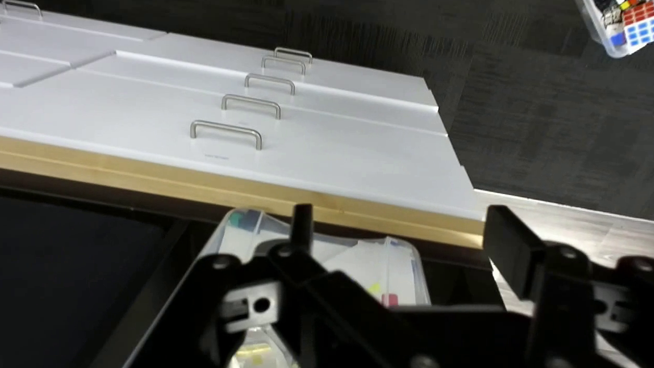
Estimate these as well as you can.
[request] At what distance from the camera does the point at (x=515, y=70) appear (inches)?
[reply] 47.2in
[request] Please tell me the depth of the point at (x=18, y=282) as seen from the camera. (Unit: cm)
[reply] 37.4cm
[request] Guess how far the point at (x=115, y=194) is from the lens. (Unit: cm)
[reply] 49.1cm
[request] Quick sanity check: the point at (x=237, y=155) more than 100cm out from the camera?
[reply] nope
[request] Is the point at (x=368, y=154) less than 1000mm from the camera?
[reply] yep
